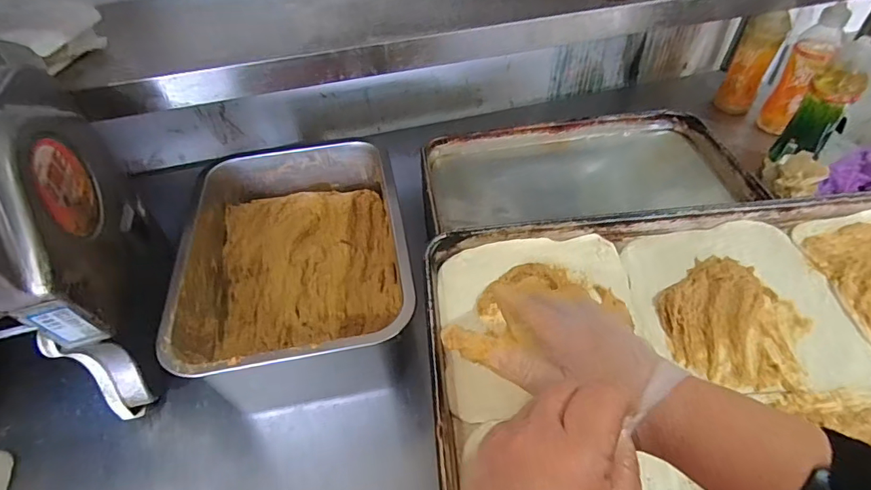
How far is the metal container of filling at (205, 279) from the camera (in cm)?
63.4
